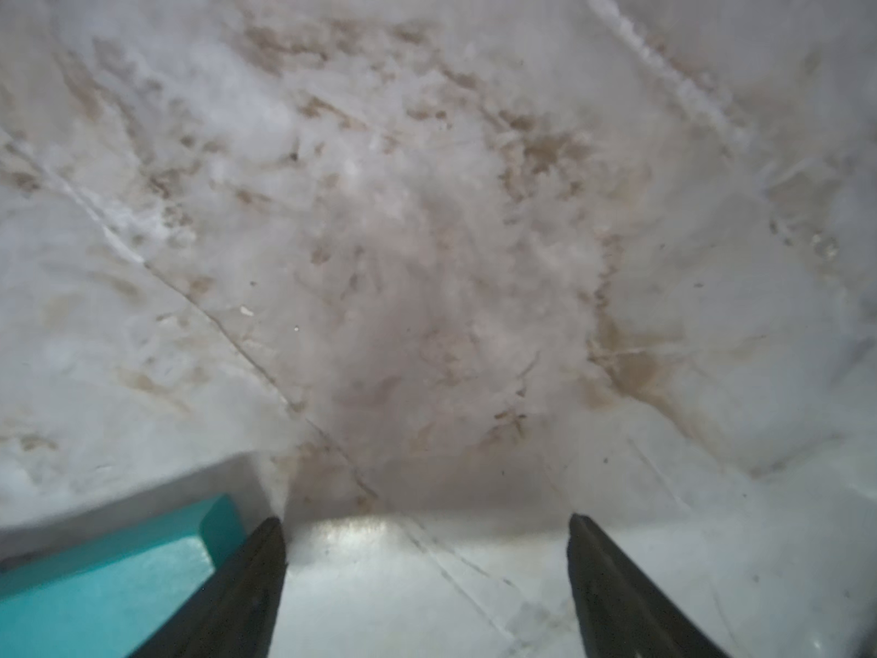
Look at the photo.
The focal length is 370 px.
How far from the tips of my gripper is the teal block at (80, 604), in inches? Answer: The gap from the gripper tips to the teal block at (80, 604) is around 3.2 inches.
